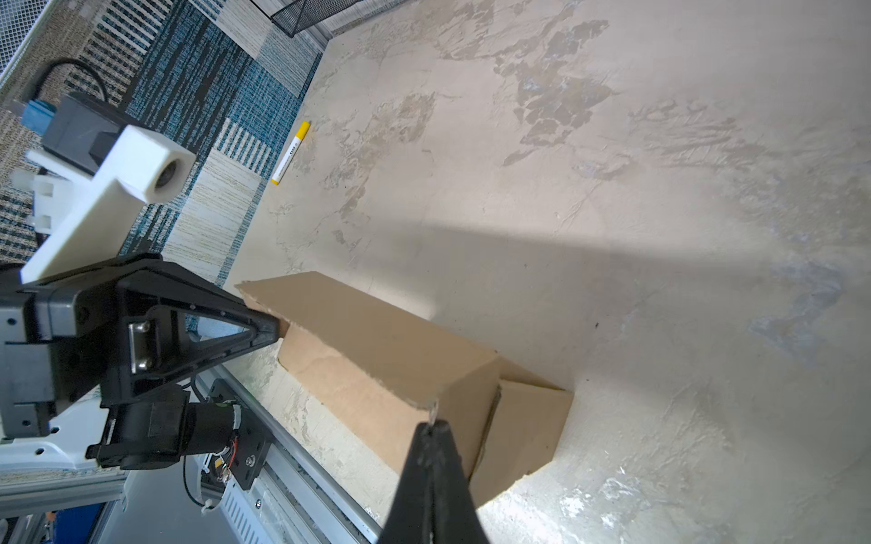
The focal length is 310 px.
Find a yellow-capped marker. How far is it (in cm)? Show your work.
Position in the image: (304, 127)
Edge pixels: (273, 183), (307, 122)
Span in pixels = √((307 − 273)² + (183 − 122)²) = 70 px
Real span ≈ 14.1 cm
Distance from the camera = focal length × real span ÷ span in pixels = 310 × 14.1 ÷ 70 = 62.4 cm
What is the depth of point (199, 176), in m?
0.648
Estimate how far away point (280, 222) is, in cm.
59.2
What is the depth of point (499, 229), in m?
0.322
